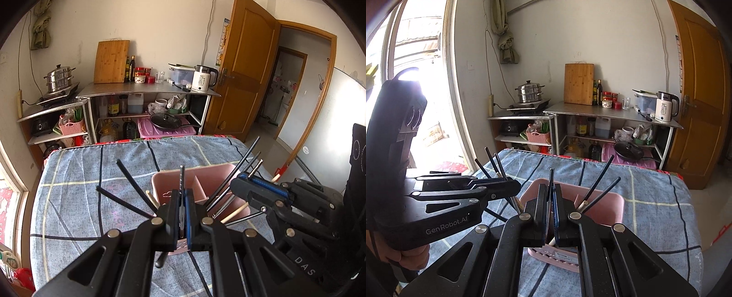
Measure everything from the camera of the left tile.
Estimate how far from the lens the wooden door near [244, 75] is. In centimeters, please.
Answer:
121 centimeters
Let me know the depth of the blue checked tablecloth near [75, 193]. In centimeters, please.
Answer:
27 centimeters
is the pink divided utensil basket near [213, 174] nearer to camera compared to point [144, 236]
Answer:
No
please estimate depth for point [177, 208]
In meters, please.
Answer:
0.09 meters
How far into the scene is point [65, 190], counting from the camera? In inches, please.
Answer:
11 inches
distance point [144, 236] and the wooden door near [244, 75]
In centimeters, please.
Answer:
164 centimeters
